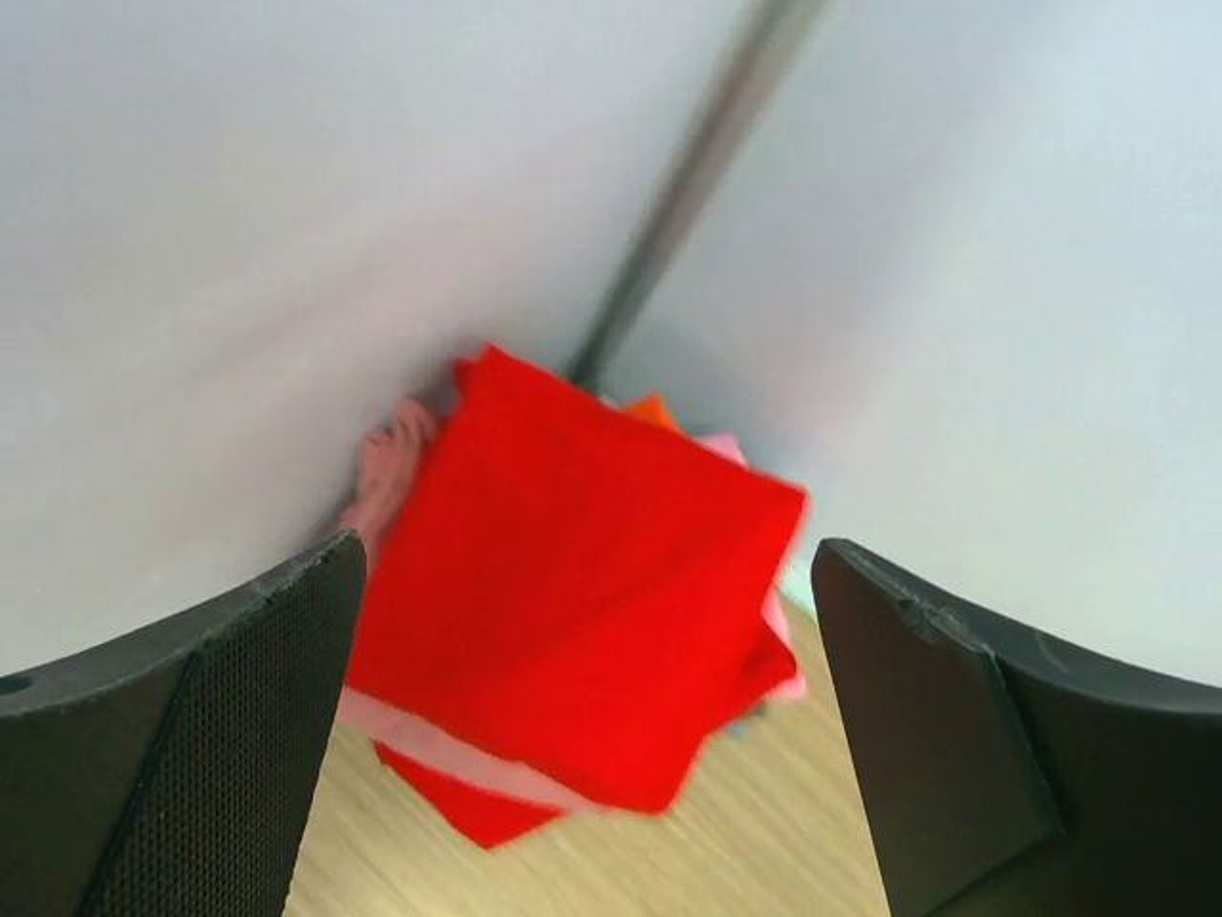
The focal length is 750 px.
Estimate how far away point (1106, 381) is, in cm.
40.6
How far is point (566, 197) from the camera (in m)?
0.378
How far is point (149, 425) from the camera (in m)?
0.246
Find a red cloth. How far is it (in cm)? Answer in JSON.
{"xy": [554, 535], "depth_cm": 43.3}
